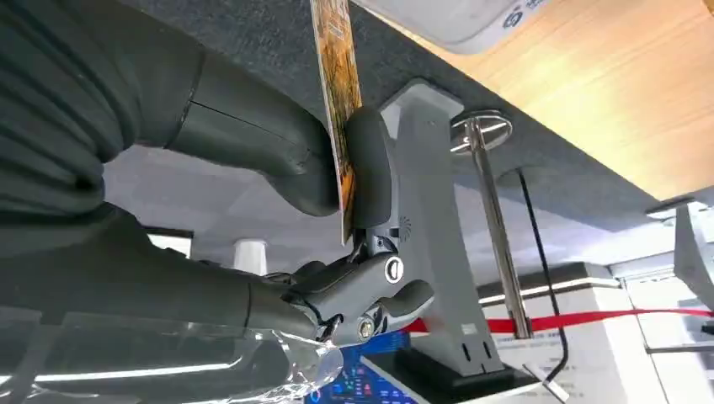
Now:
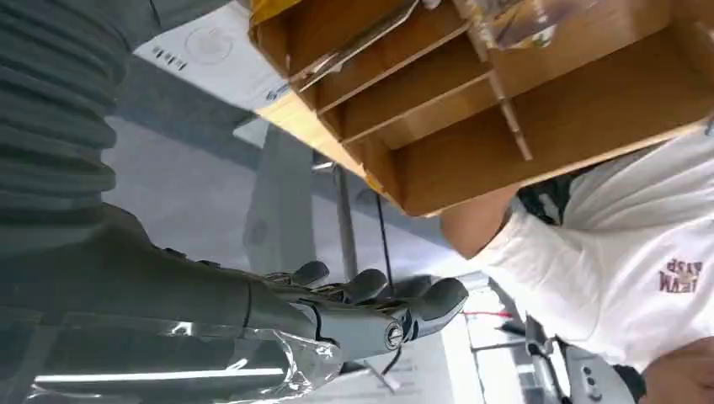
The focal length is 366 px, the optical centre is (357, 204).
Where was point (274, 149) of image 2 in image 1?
[410, 131]
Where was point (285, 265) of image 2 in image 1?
[434, 261]
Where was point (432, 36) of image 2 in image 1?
out of view
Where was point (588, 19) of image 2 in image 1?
out of view
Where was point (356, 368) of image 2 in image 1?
[525, 379]
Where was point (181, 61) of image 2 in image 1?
out of view
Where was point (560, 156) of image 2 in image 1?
out of view
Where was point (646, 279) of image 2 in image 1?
out of view
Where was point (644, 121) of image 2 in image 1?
out of view
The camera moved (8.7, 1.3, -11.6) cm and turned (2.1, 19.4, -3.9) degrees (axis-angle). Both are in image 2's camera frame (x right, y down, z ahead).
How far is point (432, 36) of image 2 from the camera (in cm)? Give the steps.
Same point in image 1: out of view, so can't triangulate
Estimated depth ≈ 18.6 cm
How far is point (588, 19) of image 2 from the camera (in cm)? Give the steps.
Same point in image 1: out of view, so can't triangulate
Estimated depth ≈ 21.4 cm
